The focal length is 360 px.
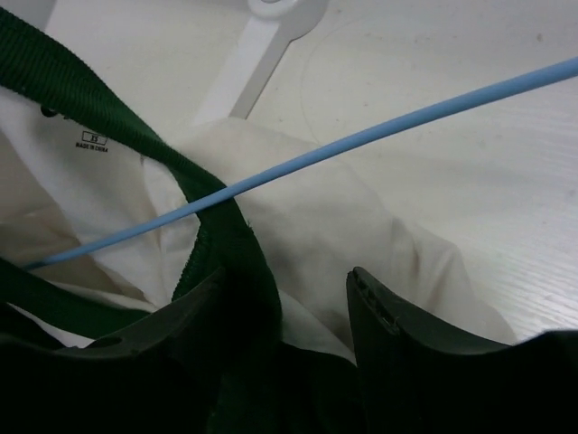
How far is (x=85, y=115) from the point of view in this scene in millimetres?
96

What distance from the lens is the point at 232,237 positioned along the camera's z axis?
0.428 feet

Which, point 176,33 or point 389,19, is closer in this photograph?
point 389,19

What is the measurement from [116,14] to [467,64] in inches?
15.50

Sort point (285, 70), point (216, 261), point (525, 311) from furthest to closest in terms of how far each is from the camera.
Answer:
1. point (285, 70)
2. point (525, 311)
3. point (216, 261)

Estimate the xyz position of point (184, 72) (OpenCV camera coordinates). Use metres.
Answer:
(-0.101, -0.136, 0.328)

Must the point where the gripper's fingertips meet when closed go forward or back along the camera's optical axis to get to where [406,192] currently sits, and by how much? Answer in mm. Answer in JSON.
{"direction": "forward", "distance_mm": 65}

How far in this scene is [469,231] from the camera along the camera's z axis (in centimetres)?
19.3

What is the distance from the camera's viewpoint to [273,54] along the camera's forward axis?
27.0cm

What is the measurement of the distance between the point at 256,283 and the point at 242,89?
7.02 inches

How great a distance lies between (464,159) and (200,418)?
18.5 centimetres

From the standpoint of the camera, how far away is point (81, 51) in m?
0.426

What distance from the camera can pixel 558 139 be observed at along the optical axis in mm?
184

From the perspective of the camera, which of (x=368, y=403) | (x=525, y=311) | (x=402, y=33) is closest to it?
(x=368, y=403)

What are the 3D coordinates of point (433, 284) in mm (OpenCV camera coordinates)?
(65, 30, 165)

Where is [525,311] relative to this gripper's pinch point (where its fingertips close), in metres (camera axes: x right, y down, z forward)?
(0.117, 0.022, 0.026)

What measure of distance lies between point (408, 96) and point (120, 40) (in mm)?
335

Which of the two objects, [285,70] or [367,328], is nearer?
[367,328]

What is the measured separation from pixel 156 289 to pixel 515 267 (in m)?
0.178

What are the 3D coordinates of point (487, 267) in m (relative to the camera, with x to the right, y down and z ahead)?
(0.102, 0.025, 0.186)

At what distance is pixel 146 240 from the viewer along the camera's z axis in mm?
153

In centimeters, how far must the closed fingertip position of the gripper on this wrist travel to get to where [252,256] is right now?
2.1

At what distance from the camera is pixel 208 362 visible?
0.108m

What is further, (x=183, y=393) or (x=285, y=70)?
(x=285, y=70)

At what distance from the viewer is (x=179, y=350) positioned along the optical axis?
81mm

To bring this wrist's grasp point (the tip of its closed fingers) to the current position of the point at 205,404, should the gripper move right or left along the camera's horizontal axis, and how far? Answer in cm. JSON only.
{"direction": "left", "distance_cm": 2.4}
